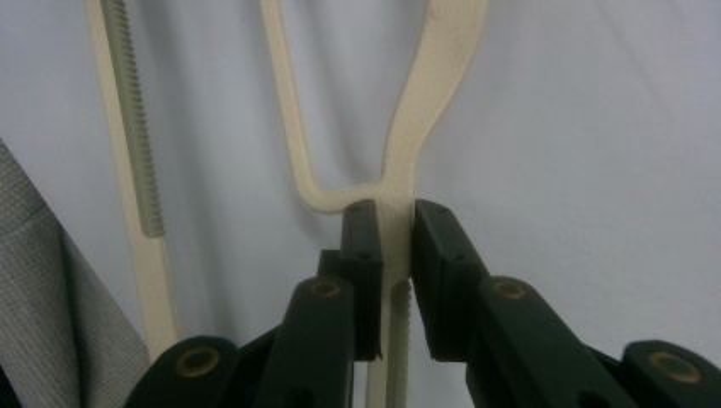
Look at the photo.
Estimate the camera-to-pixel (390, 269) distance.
approximately 0.092 meters
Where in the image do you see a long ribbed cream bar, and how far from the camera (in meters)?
(128, 128), 0.095 meters
